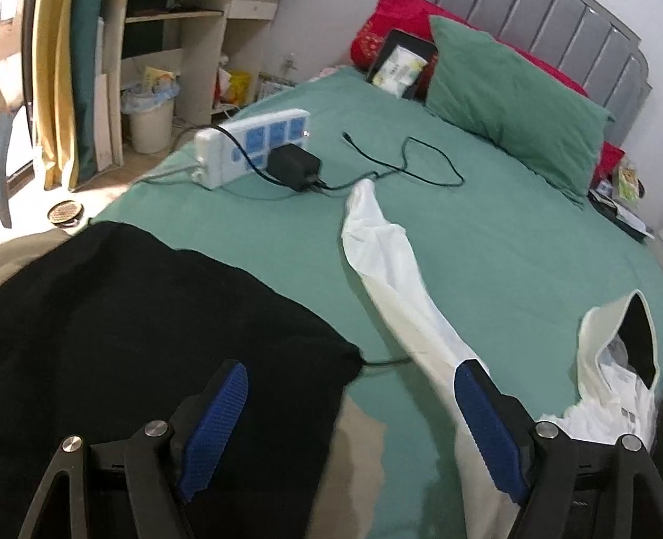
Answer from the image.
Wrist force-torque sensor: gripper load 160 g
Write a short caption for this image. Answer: Clothes and a power strip lie scattered on a bed in a lived-in bedroom.
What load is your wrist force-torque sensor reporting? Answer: My wrist force-torque sensor is reporting a gripper load of 160 g.
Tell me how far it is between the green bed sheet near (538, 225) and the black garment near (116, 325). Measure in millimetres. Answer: That's roughly 712 millimetres.
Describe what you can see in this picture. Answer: A bed with a green sheet and pillows at its far end has black and white cloth items, a power strip and a dark cord lying on it, with two blue-padded gripper fingers in the foreground.
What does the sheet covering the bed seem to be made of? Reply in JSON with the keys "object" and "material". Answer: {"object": "bed sheet", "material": "fabric"}
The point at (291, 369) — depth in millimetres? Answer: Its depth is about 145 millimetres.
